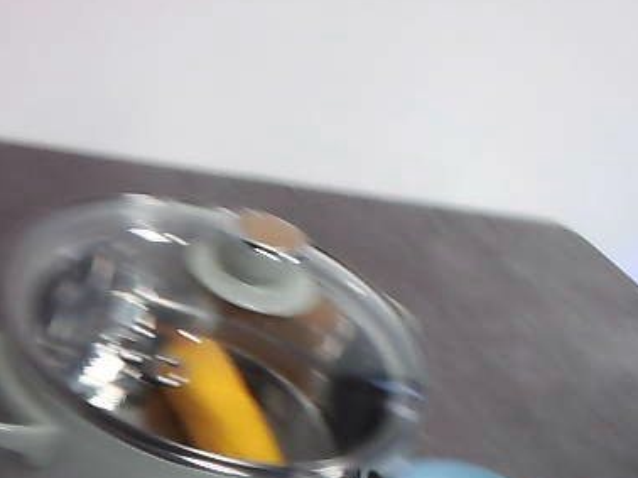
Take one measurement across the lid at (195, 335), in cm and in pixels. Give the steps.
True size ~ 23.6 cm
Edge pixels: (4, 308), (420, 367)
Apparent size = sqrt((420 - 4)**2 + (367 - 308)**2) = 420 px
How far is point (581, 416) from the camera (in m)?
0.772
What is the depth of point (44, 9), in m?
0.730
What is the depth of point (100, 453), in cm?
33.0
